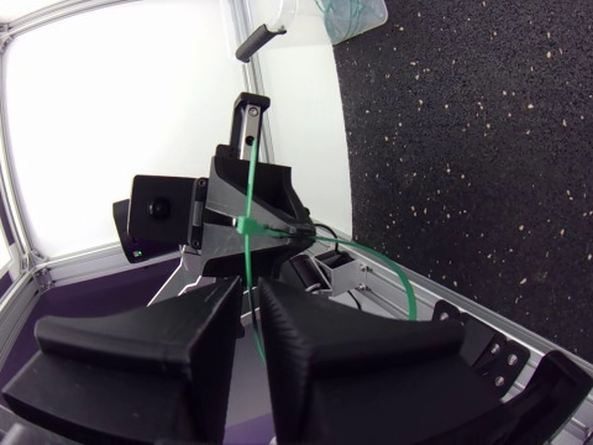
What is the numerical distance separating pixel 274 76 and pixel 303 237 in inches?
25.79

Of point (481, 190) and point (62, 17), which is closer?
point (481, 190)

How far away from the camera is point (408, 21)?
267 millimetres

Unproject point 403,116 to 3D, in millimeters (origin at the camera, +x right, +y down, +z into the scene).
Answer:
(149, -138, 342)

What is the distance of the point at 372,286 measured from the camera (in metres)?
0.466

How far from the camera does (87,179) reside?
0.588 m

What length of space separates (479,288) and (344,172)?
320mm

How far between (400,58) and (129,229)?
363 mm

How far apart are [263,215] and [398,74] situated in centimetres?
32.4

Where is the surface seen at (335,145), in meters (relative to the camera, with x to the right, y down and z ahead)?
(0.076, -0.145, 0.517)

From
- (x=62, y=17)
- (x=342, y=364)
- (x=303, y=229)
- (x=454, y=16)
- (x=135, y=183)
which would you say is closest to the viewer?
(x=342, y=364)

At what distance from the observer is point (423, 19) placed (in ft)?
0.812

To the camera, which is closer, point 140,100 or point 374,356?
point 374,356

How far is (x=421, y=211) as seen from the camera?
1.191 feet

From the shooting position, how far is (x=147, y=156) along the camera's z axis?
656 millimetres

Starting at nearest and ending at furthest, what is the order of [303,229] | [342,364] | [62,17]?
[342,364]
[303,229]
[62,17]

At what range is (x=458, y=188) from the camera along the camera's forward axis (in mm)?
299

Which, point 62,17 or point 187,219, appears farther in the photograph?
point 62,17

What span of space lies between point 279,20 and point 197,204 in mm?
196

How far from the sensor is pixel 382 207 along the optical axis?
0.434 m

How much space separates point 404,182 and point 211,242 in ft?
1.036

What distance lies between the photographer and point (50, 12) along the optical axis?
1.175 feet

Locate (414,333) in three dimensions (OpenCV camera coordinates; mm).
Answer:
(21, 19, 43)
